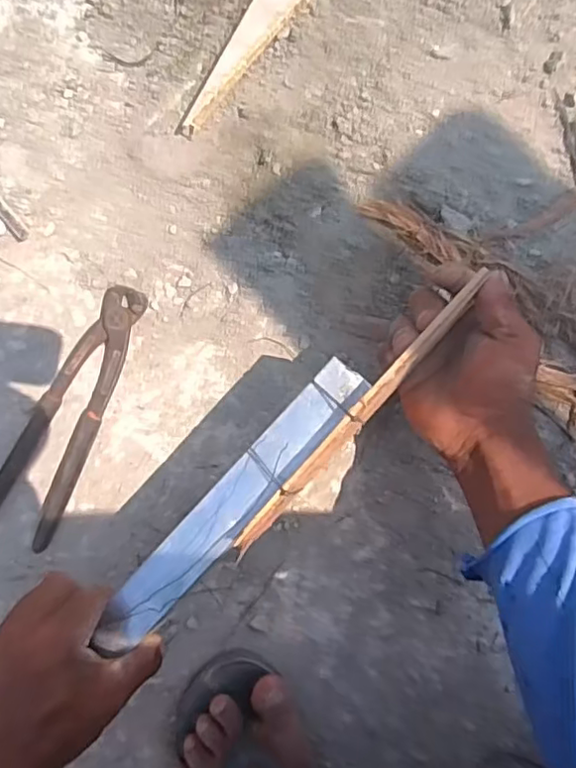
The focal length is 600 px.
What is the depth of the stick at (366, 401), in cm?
37.7
